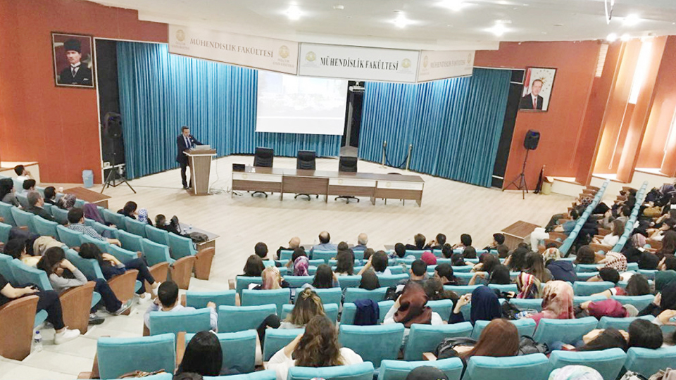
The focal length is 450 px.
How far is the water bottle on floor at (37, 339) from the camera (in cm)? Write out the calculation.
Edge pixels: (38, 330), (37, 352)
True size ≈ 18.7 cm
Size in the image = √((38 - 37)² + (352 - 330)²) = 22 px
Depth = focal length × true size / size in the image = 450 × 18.7 / 22 = 382.5 cm
